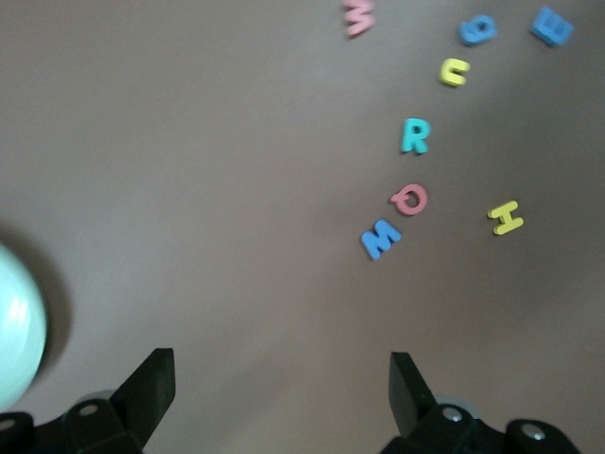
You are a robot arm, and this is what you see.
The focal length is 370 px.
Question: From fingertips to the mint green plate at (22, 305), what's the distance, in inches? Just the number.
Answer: 13.6

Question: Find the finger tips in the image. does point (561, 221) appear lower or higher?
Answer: higher

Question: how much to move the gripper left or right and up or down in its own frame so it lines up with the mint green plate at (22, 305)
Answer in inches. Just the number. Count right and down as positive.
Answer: -10.9, 1.2

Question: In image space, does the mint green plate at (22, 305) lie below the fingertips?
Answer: no

